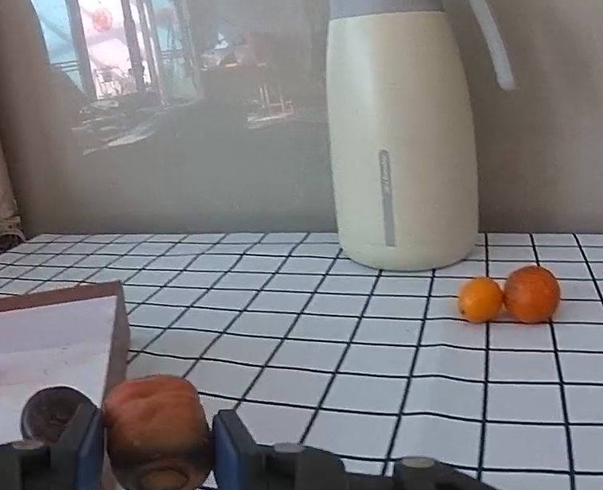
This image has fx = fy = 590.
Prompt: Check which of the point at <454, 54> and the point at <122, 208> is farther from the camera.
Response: The point at <122, 208> is the farther one.

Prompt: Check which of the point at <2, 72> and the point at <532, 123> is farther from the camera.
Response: The point at <2, 72> is the farther one.

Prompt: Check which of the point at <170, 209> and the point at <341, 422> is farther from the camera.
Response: The point at <170, 209> is the farther one.

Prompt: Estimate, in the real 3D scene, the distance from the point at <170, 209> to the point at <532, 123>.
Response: Approximately 439 mm.

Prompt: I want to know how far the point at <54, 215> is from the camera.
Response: That's 785 mm.

